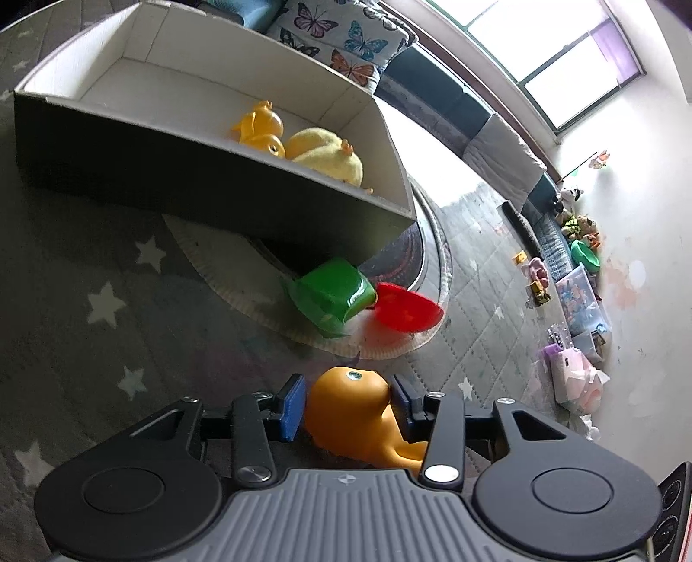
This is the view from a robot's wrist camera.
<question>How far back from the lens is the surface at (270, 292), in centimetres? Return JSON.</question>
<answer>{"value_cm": 20.2}</answer>
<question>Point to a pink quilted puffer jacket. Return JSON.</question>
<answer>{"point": null}</answer>
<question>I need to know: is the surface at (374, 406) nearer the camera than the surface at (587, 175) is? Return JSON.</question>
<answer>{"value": true}</answer>
